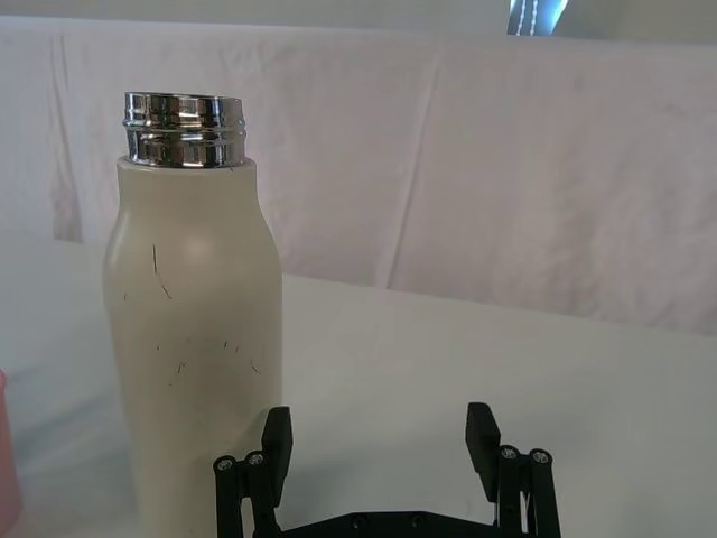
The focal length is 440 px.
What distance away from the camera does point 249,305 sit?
16.4 cm

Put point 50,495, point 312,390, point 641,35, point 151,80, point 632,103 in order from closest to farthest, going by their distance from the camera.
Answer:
1. point 50,495
2. point 312,390
3. point 632,103
4. point 151,80
5. point 641,35

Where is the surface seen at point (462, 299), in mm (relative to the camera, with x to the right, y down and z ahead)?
(137, 33, 605)

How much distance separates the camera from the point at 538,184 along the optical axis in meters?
0.54

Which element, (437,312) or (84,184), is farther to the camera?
(84,184)

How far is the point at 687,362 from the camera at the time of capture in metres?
0.44

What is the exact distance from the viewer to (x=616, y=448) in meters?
0.32

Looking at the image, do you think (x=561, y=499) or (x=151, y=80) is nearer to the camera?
(x=561, y=499)

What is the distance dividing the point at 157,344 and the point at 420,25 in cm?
75.0

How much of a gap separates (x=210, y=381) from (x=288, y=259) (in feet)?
1.59

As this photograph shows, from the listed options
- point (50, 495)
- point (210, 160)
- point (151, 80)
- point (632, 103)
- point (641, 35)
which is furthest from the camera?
point (641, 35)

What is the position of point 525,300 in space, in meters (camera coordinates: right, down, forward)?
(0.218, 0.033, 0.587)

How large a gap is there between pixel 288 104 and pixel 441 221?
0.25 metres

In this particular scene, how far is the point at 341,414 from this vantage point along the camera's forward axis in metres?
0.34

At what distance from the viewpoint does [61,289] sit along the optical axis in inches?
20.43

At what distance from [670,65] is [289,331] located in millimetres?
497

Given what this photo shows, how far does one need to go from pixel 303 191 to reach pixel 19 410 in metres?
0.39

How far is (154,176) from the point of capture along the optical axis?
0.473ft

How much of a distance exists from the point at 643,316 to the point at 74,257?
773 mm

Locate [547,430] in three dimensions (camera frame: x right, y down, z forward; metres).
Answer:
(0.141, 0.118, 0.335)

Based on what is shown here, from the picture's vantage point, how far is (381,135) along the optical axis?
0.56 m

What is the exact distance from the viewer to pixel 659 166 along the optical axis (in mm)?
505

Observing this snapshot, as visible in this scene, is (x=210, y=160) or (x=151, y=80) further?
(x=151, y=80)
